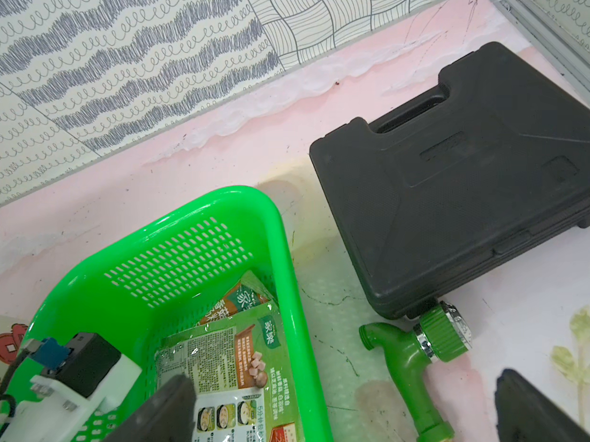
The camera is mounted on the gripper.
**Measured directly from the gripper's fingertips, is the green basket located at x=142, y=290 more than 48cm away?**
no

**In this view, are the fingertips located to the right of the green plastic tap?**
no

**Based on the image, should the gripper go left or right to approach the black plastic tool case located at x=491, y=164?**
right

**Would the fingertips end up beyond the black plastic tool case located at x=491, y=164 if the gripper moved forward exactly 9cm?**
no

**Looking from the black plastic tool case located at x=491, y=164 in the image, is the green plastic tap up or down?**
down

